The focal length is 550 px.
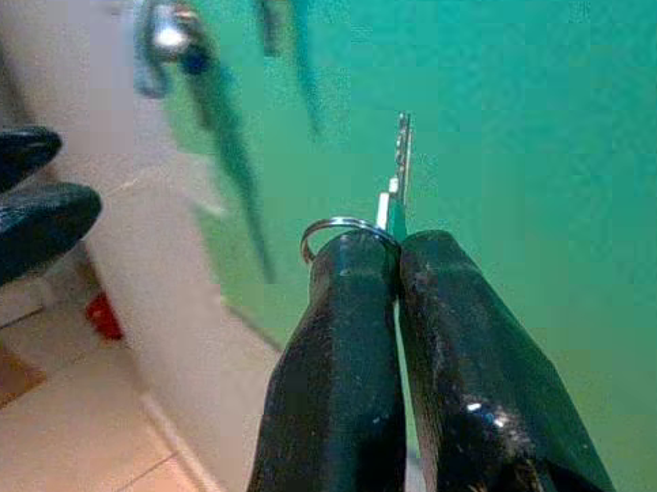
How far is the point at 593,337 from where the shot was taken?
16.4cm

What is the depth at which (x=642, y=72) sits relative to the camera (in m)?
0.12

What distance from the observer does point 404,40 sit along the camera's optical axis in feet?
0.57

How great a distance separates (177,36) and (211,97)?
0.144ft

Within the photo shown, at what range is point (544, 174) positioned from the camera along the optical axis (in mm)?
154

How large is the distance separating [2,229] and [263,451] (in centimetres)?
13.2

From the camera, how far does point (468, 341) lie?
67 mm

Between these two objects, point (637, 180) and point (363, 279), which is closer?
point (363, 279)

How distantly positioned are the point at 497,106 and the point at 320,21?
84 mm

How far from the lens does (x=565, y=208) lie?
153 millimetres

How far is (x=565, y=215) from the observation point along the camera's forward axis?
6.06 inches

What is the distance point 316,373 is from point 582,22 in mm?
112

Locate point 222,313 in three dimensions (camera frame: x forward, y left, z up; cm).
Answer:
(46.8, 8.8, -5.6)

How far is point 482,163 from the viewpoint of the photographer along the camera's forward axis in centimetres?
17.1

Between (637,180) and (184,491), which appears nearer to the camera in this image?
(637,180)

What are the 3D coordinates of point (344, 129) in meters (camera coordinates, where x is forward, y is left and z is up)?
(0.220, -0.007, 0.047)

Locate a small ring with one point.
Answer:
[335,233]

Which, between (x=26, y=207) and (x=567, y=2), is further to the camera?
(x=26, y=207)
